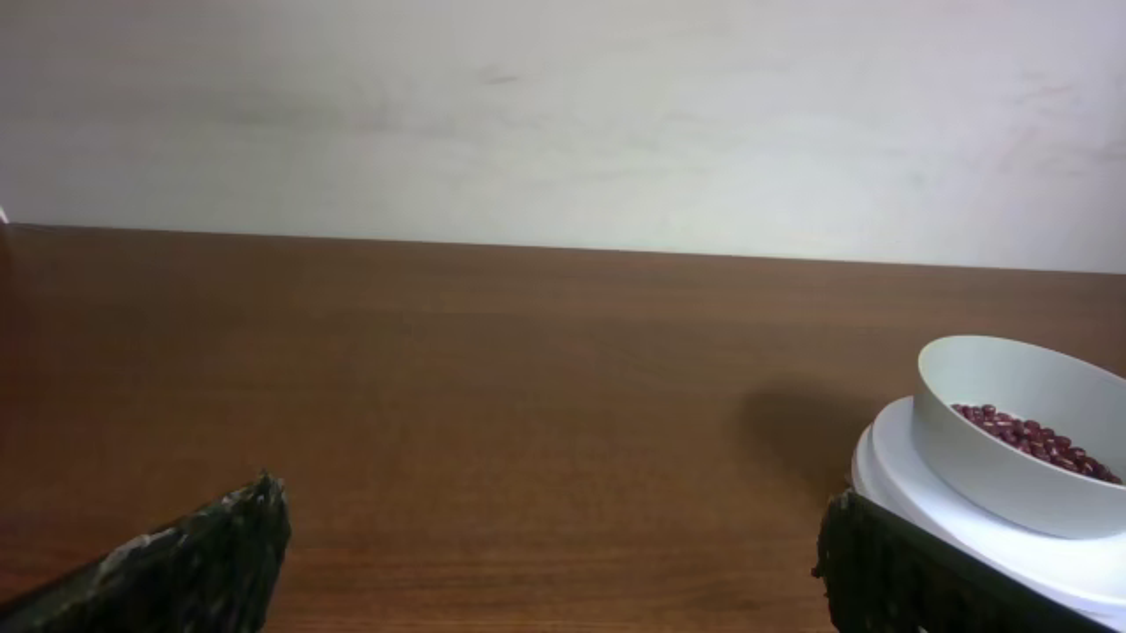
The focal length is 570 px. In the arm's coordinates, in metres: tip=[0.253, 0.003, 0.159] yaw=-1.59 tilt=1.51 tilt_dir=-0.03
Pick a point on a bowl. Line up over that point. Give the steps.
Bowl: pixel (979, 370)
Spot straight below the gripper: below the image
Offset right in the image ≈ 0.243 m
Offset up in the image ≈ 0.201 m
Image right, in the arm's axes = (cos(yaw), sin(yaw)) = (cos(-1.59), sin(-1.59)) = (-0.019, -1.000)
Image up, in the arm's axes = (-sin(yaw), cos(yaw)) = (1.000, -0.019)
Move = offset right × image right + offset up × image up = 0.243 × (-0.019, -1.000) + 0.201 × (1.000, -0.019) = (0.196, -0.247) m
Target = tip + move = (0.253, 0.003) + (0.196, -0.247) = (0.449, -0.244) m
Distance to move = √(0.196² + (-0.247)²) = 0.315 m
Lined up already (within 0.02 m)? 0.315 ≥ 0.02, so no
